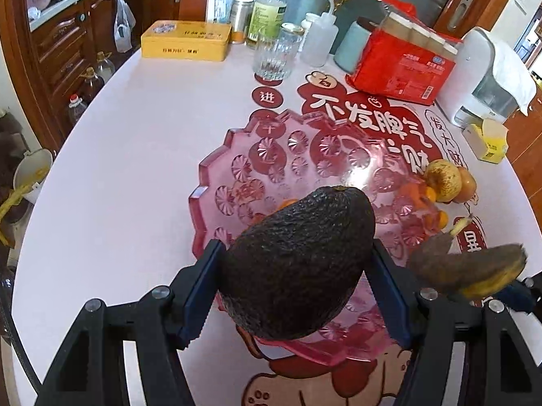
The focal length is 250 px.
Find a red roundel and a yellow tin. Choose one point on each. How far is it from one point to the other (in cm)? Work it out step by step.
Red roundel: at (267, 97), depth ≈ 42.2 cm
Yellow tin: at (186, 41), depth ≈ 40.5 cm
Offset across the image ≈ 20.7 cm
Depth offset = 42.2 - 40.5 = 1.7 cm
Total distance = √(offset across the image² + depth offset²) = √(20.7² + 1.7²) = 20.8 cm
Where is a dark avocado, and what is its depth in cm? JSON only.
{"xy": [299, 262], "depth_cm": 8.6}
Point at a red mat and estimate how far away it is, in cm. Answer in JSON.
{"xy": [374, 124], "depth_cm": 46.8}
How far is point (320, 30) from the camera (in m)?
0.473
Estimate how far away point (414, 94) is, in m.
0.558
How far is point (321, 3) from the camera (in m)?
0.530
